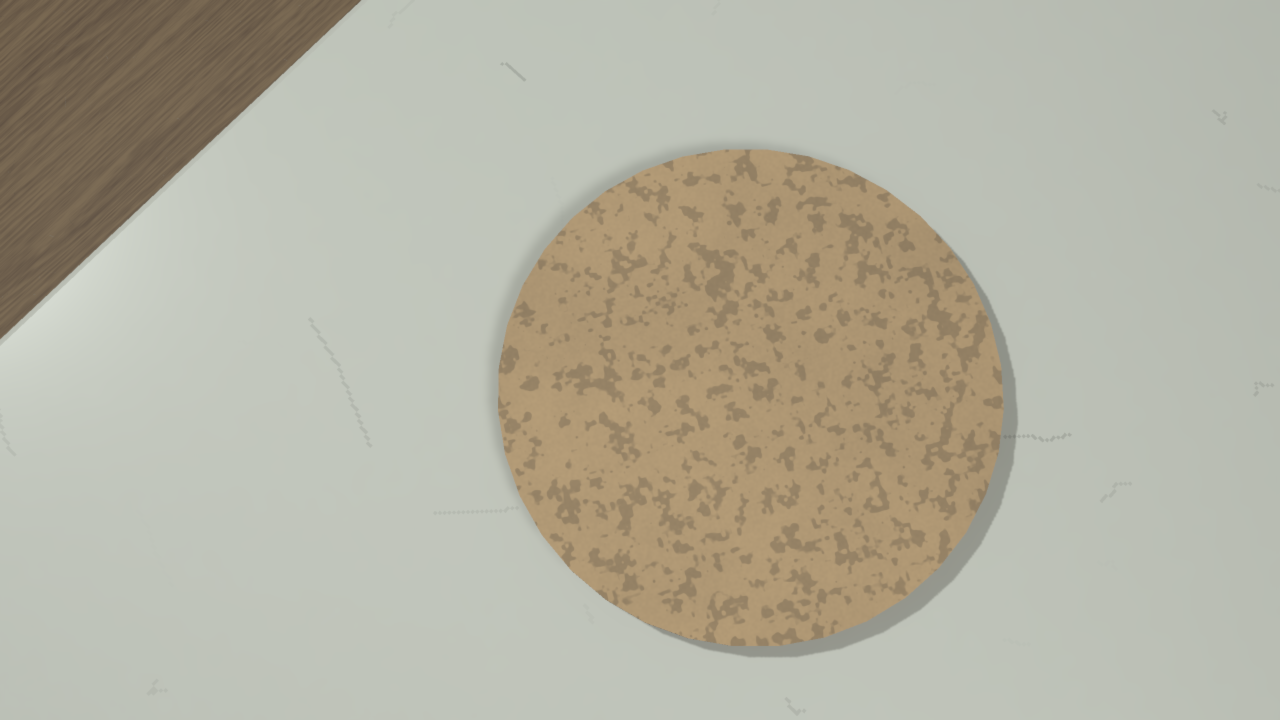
Q: Can the hand, opened 5 cm, get around the coaster? Write 1 for yes and 0 for no.
A: 0
Q: Find the distance between the coaster and the camera. Tell me briefly.
A: I'd say 24.5 cm.
